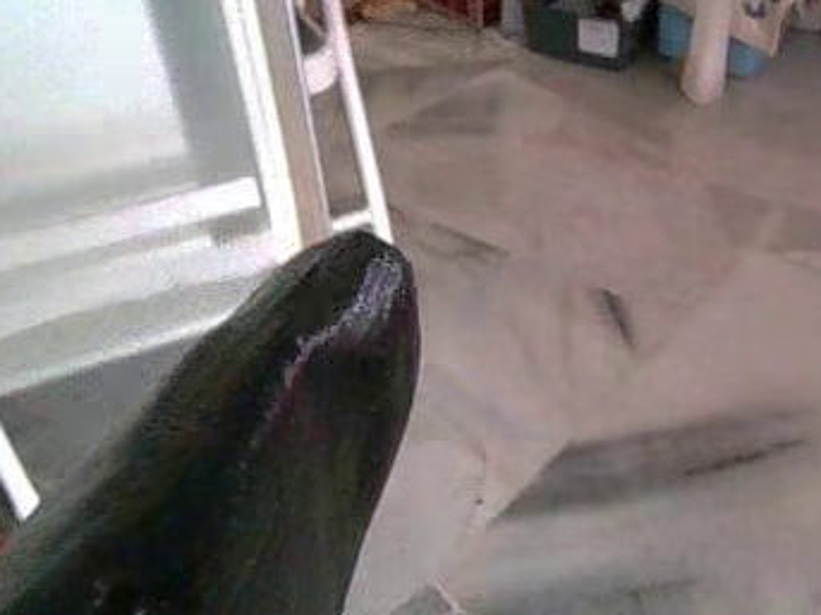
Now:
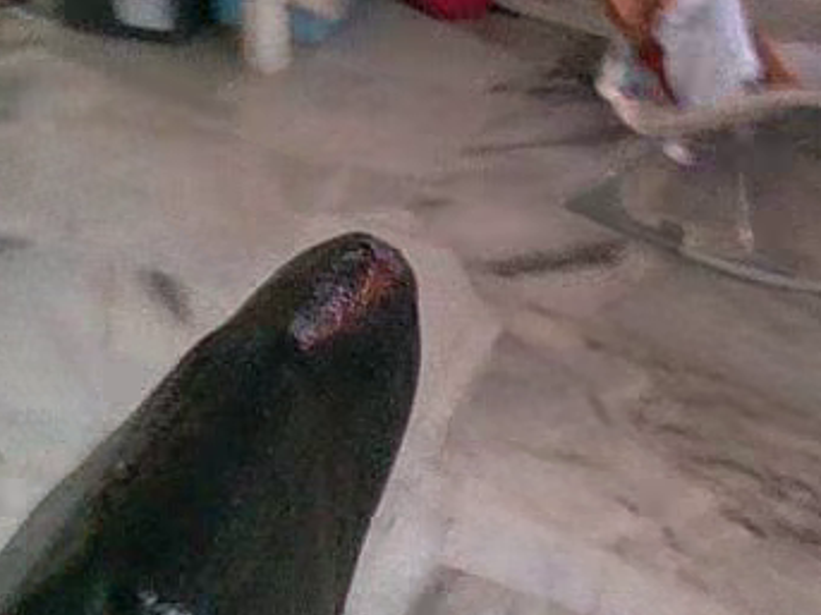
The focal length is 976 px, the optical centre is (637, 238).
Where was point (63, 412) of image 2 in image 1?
[530, 419]
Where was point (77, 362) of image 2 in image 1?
[541, 371]
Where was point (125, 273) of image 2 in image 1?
[581, 290]
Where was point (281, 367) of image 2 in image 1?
on the gripper
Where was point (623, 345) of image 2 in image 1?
out of view
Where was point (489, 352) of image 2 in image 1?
out of view
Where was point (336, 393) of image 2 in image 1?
on the gripper
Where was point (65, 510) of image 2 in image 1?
on the gripper
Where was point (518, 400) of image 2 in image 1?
out of view
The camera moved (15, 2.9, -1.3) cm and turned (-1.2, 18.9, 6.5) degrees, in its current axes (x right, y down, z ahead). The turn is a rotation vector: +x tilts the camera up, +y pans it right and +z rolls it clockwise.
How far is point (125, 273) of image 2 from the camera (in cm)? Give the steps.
Match in image 1: (581, 290)
Lens distortion: small
Corrected for the turn = (581, 290) rotated by (1.2, -18.9, -6.5) degrees = (246, 298)
Disparity in x = 246 - 125 = 121 px
Pixels from centre = 246 - 637 = -391 px
Depth = (focal length * move right - pixels from centre * move ahead) / disparity = (976 * 15 - (-391) * (-1.3)) / 121 = (14640 - 508.3) / 121 = 14131.7 / 121 = 116.8 cm
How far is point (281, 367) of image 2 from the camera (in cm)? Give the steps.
Match in image 1: it moves with the camera, so can't triangulate
Depth by eye ≈ 7.4 cm
